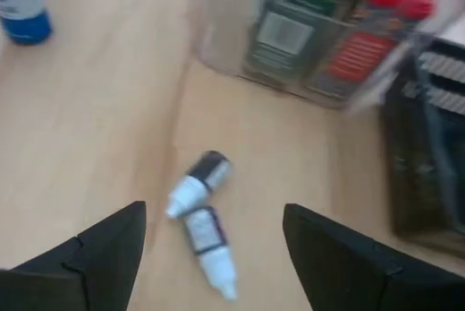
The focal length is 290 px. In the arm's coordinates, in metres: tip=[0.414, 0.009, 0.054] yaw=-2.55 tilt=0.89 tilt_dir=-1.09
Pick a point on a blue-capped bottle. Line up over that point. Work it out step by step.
Blue-capped bottle: at (21, 13)
Spot straight below the gripper: (199, 248)
Error right in the image ~ -0.127 m
Error up in the image ~ 0.150 m
Image right, in the arm's axes = (cos(yaw), sin(yaw)) = (cos(-2.55), sin(-2.55)) = (-0.830, -0.558)
Image up, in the arm's axes = (-sin(yaw), cos(yaw)) = (0.558, -0.830)
Move = error right * image right + error up * image up = -0.127 * (-0.830, -0.558) + 0.150 * (0.558, -0.830) = (0.189, -0.054) m
New position = tip + move = (0.414, 0.009) + (0.189, -0.054) = (0.603, -0.045) m
Length of the move = sqrt(0.189**2 + (-0.054)**2) = 0.197 m
Lined up to begin with (within 0.02 m)? 0.197 >= 0.02, so no
